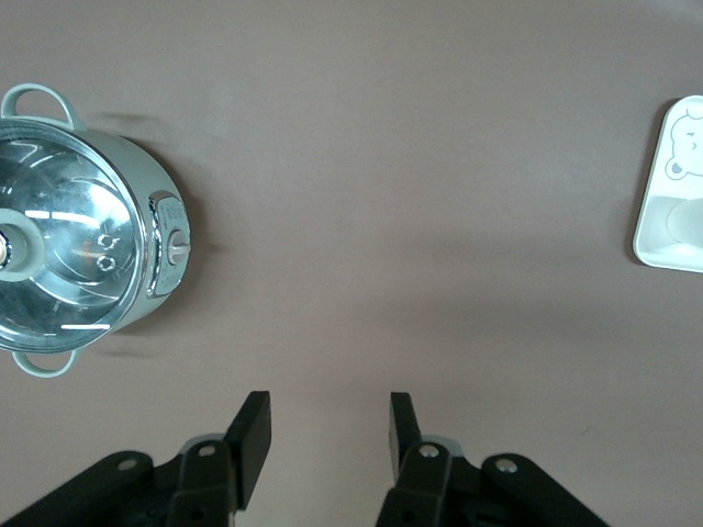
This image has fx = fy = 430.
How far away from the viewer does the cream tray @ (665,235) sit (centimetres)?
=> Maybe 57.2 centimetres.
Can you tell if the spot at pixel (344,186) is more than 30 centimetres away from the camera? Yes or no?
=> yes
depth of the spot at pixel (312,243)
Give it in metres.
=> It's about 0.572 metres away.
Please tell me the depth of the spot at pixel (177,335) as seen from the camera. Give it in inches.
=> Close to 23.3 inches.
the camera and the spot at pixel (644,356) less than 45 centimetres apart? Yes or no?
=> no
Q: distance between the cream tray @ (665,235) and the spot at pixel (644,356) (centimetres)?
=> About 17.4 centimetres.
